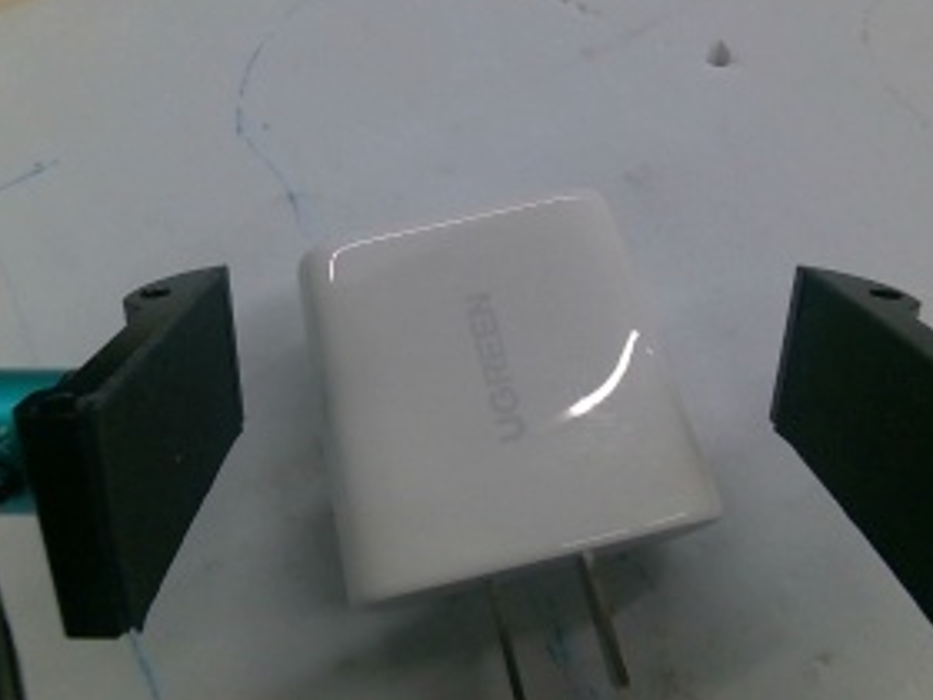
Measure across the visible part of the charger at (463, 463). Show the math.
Physical span ≈ 4.5 cm
Edge pixels: (334, 490), (683, 419)
Span in the image = √((683 − 334)² + (490 − 419)²) = 356 px
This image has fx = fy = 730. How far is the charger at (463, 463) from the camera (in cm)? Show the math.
Depth = focal length × physical span ÷ span in the image = 730 × 4.5 ÷ 356 = 9.2 cm
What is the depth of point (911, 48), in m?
0.148
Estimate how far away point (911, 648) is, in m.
0.102
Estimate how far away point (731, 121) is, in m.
0.142
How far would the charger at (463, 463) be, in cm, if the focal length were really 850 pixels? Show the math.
Depth = focal length × physical span ÷ span in the image = 850 × 4.5 ÷ 356 = 10.7 cm
